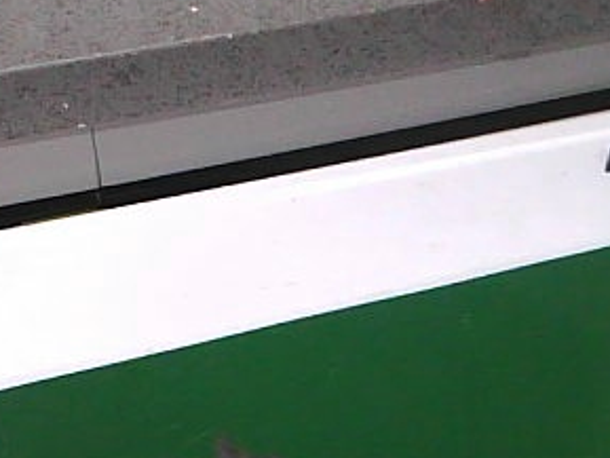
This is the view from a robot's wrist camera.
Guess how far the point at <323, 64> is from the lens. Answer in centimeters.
about 55 centimeters
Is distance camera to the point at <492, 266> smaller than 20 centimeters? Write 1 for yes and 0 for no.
0
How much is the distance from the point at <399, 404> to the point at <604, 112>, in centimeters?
about 34 centimeters
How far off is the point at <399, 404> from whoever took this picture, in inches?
about 15 inches
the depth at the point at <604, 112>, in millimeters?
about 644 millimeters
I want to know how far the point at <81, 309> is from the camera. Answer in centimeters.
about 51 centimeters
